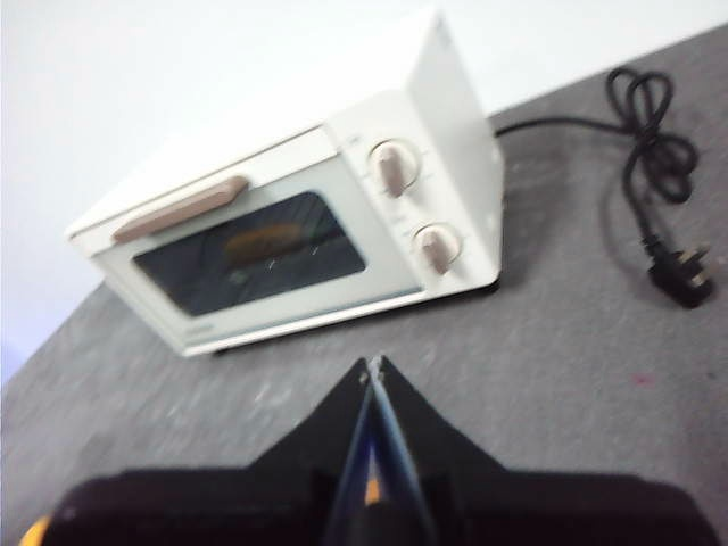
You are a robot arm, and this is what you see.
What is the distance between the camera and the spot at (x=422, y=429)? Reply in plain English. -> From the lens, the spot at (x=422, y=429) is about 9.2 cm away.
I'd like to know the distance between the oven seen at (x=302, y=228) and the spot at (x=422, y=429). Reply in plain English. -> In the real scene, the oven seen at (x=302, y=228) and the spot at (x=422, y=429) are separated by 33.7 cm, point to point.
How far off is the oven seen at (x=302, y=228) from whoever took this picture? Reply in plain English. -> The oven seen at (x=302, y=228) sits 41.6 cm from the camera.
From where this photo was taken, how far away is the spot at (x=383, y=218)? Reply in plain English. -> The camera is separated from the spot at (x=383, y=218) by 39.1 cm.
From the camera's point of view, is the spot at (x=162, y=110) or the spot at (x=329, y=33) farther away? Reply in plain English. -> Ranking the spot at (x=329, y=33) and the spot at (x=162, y=110) by depth, the farther comes out as the spot at (x=162, y=110).
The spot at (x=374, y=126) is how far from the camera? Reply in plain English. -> The camera sees the spot at (x=374, y=126) at a depth of 34.2 cm.
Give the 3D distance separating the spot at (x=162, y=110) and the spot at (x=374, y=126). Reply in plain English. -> The distance of the spot at (x=162, y=110) from the spot at (x=374, y=126) is about 61.0 cm.
